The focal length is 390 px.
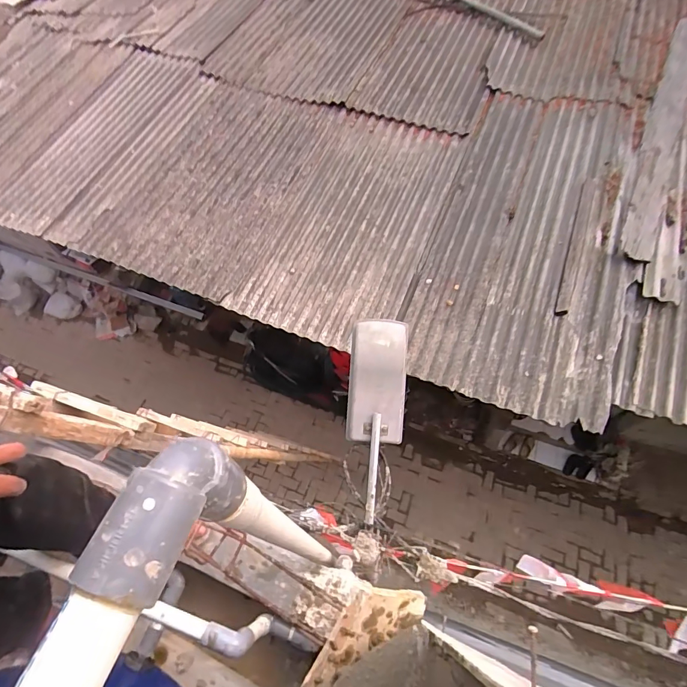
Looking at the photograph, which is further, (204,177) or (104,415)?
(204,177)

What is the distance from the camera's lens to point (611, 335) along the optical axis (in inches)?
72.88

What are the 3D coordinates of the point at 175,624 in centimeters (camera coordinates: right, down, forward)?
(-26.2, 43.9, 61.2)

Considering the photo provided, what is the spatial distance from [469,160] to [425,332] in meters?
1.180

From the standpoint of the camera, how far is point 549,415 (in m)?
1.740

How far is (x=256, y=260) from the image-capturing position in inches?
87.42

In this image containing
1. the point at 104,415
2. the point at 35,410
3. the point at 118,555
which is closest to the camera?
the point at 118,555

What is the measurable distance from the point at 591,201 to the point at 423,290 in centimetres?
113.4

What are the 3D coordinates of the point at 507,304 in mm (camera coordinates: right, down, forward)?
(838, -198, 2008)

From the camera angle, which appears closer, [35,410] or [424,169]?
[35,410]

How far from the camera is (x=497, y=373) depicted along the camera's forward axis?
1852 mm

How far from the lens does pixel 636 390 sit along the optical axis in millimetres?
1774

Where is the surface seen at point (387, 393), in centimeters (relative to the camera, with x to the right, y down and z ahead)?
(10.6, 12.0, 95.2)

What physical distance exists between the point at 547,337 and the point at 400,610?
1646mm

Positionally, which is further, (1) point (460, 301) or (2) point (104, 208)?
(2) point (104, 208)

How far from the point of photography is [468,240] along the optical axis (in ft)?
7.216

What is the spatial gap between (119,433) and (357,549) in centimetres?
73.4

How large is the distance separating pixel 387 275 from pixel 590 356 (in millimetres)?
1061

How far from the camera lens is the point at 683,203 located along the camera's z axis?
203.3cm

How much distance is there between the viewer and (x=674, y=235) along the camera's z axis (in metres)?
1.946

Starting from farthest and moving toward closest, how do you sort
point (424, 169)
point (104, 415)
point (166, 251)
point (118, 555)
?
point (424, 169), point (166, 251), point (104, 415), point (118, 555)

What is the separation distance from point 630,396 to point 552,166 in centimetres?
144.3

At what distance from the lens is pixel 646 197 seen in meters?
2.060
